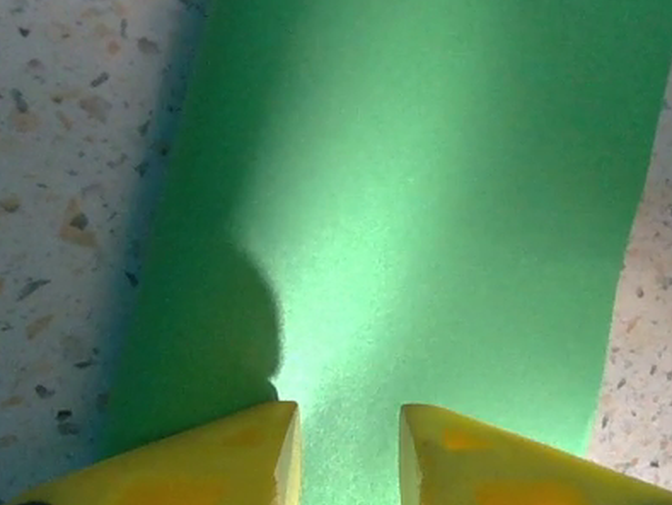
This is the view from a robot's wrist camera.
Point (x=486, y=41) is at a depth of 11 cm.
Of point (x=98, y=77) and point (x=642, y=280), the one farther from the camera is point (x=642, y=280).
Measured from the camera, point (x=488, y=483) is 7 cm away.
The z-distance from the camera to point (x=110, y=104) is 8 cm.
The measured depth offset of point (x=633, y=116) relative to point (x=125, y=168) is 4 cm.
